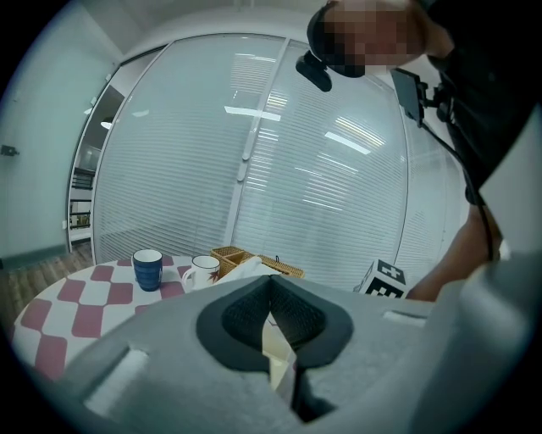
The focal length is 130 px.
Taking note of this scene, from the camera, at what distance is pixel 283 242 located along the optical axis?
59.3 centimetres

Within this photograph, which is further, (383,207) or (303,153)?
(383,207)

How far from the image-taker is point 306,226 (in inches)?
23.52

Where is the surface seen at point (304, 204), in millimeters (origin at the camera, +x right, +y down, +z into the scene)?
(164, -47, 591)

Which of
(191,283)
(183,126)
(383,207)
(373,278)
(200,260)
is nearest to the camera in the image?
(373,278)

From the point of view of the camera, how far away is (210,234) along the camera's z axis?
555 millimetres

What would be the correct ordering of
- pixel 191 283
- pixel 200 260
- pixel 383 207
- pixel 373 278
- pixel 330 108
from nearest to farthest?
pixel 373 278 → pixel 191 283 → pixel 200 260 → pixel 330 108 → pixel 383 207

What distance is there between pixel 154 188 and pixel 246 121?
1.900ft

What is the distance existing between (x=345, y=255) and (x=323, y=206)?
0.999ft

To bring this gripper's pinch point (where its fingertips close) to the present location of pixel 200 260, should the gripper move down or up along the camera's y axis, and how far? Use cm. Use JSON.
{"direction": "down", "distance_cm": 7.7}

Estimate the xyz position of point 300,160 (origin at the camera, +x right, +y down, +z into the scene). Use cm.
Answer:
(14.6, -26.0, 57.9)

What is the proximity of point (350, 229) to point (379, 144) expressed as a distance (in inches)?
24.07

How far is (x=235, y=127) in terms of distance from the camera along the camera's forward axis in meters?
0.540

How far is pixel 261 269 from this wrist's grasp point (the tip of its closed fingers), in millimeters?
266

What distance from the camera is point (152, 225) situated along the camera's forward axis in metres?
0.525

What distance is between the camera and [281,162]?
57.2 centimetres

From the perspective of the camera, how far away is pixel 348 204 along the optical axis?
2.005ft

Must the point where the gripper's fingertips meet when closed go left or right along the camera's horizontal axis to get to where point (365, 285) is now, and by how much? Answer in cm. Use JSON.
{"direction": "right", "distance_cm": 13.8}

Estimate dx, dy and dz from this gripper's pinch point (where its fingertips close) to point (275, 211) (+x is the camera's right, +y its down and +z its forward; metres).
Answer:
(0.018, -0.068, 0.472)

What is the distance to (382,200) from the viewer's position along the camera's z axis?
63.3cm

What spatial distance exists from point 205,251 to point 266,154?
0.538 metres

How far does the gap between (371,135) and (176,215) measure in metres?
1.216

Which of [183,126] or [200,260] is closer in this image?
[200,260]

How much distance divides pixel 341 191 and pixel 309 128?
1.221 ft

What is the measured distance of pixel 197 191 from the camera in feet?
1.776

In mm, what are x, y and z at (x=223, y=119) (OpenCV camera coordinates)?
(-229, -478, 532)

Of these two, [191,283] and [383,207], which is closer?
[191,283]
